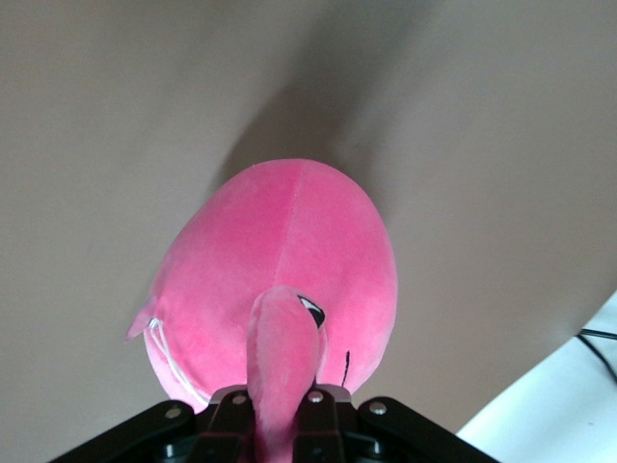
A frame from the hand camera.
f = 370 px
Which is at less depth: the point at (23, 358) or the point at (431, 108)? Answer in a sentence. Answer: Of the point at (431, 108) and the point at (23, 358), the one nearer the lens is the point at (431, 108).
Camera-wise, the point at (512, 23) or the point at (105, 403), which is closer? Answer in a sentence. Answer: Of the point at (512, 23) and the point at (105, 403), the one in front from the camera's view is the point at (512, 23).
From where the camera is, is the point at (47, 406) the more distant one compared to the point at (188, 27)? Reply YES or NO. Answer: YES
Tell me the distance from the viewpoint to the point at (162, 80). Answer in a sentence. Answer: Relative to the camera, the point at (162, 80) sits at a depth of 32.5 centimeters.
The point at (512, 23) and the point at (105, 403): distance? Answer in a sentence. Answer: The actual distance between the point at (512, 23) and the point at (105, 403) is close to 56.3 centimeters.
